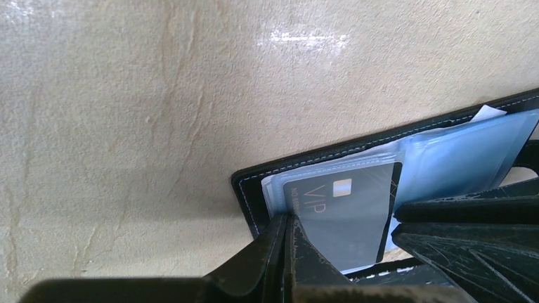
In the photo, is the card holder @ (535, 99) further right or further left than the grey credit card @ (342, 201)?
Right

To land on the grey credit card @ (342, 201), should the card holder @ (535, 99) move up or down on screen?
Down

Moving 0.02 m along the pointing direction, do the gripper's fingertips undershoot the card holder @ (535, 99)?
Yes

